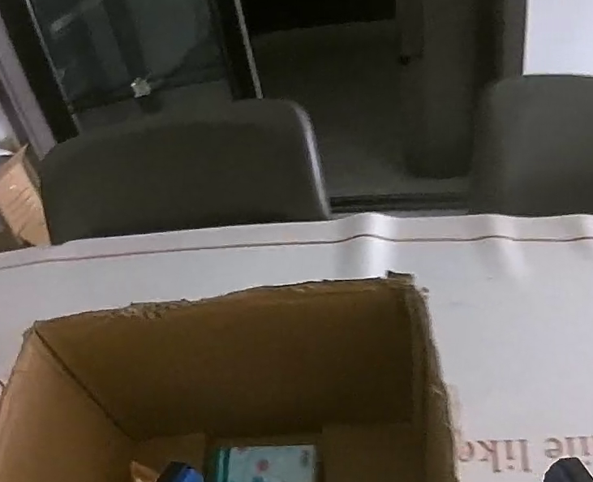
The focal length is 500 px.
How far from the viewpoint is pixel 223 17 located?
4.221ft

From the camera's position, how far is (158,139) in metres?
0.54

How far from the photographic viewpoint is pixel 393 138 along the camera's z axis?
195.3 cm

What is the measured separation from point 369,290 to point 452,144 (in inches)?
58.86

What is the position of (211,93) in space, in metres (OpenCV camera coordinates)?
(-0.268, -0.456, 1.486)

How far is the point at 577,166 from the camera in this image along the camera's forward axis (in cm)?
47.8

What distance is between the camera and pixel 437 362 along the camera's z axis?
0.663 feet

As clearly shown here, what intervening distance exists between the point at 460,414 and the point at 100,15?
1486 mm

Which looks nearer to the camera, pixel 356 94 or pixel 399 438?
pixel 399 438

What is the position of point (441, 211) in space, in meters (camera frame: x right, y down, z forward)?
(0.463, -0.103, 1.570)

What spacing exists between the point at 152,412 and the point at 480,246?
32.6 centimetres

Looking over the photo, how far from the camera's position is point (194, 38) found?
135.9cm

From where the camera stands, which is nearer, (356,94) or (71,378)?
(71,378)

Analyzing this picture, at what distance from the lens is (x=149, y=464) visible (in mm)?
344

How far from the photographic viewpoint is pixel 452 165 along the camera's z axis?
65.83 inches

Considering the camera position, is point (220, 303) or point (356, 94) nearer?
point (220, 303)

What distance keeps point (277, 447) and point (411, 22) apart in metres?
1.38

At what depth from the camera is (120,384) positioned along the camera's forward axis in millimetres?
306

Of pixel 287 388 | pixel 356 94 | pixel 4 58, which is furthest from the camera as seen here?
pixel 356 94

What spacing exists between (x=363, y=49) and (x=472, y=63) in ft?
4.74

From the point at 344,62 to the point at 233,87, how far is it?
1369mm

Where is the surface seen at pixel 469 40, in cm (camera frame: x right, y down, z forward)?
(48.6, -61.7, 135.4)

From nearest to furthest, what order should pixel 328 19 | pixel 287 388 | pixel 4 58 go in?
pixel 287 388
pixel 4 58
pixel 328 19
